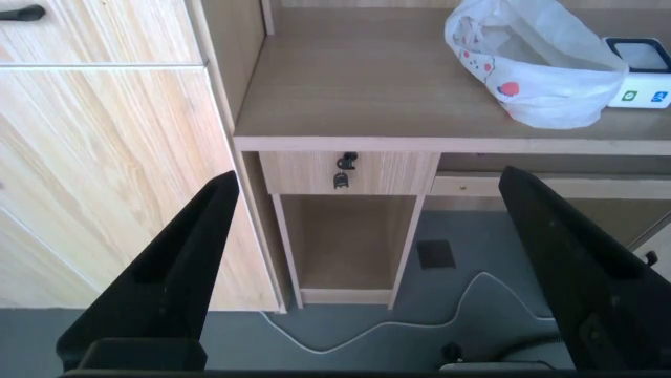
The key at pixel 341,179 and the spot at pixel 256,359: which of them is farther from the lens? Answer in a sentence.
Of the pair the key at pixel 341,179 and the spot at pixel 256,359, the one farther out is the spot at pixel 256,359.
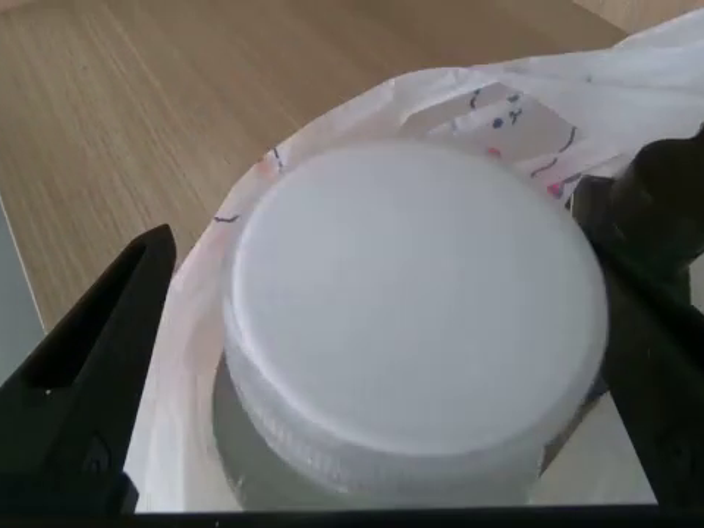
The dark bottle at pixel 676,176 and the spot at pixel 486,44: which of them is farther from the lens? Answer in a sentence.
Of the pair the dark bottle at pixel 676,176 and the spot at pixel 486,44, the one farther out is the spot at pixel 486,44.
